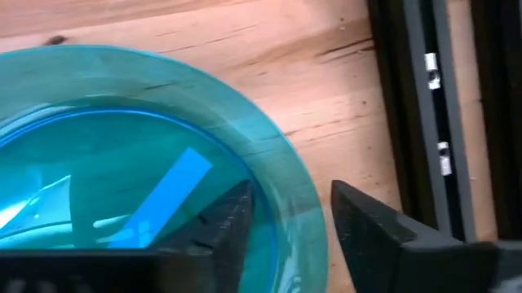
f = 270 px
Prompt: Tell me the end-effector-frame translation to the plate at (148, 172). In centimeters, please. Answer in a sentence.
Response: Getting the fingertips onto the plate at (148, 172) requires moving 6 cm to the left, 1 cm up and 0 cm back.

